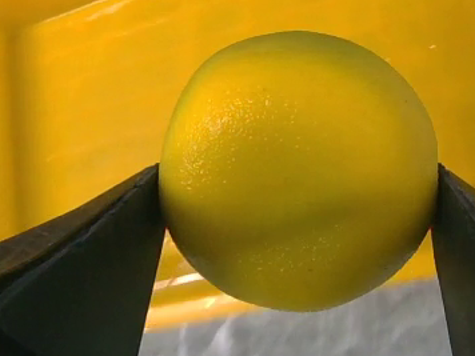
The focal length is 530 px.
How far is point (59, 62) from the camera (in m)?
0.386
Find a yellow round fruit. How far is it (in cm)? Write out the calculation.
Position in the image: (299, 159)
Opposite edges: (298, 31), (298, 311)
Size in pixels = 311 − 31 = 280 px
True size ≈ 6.9 cm
Depth = focal length × true size / size in pixels = 530 × 6.9 / 280 = 13.1 cm
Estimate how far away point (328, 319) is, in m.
0.299
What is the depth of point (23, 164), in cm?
37.5
